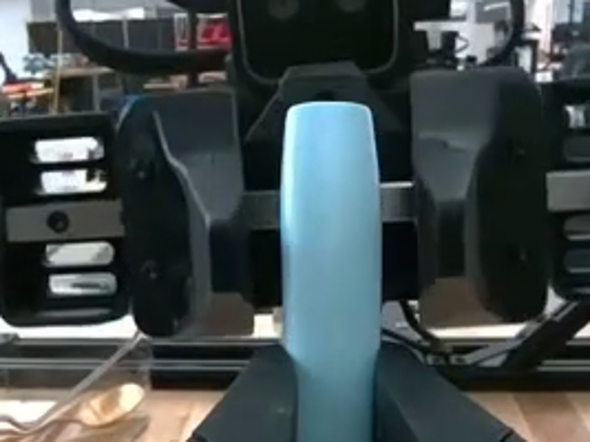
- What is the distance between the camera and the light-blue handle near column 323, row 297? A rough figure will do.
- About 10 cm.
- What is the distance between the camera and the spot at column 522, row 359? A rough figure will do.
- About 61 cm.
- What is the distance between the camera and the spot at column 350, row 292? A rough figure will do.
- About 10 cm.
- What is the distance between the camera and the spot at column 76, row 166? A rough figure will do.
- About 18 cm.
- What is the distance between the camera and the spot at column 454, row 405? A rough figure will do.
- About 8 cm.
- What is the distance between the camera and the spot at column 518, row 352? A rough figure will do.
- About 61 cm.
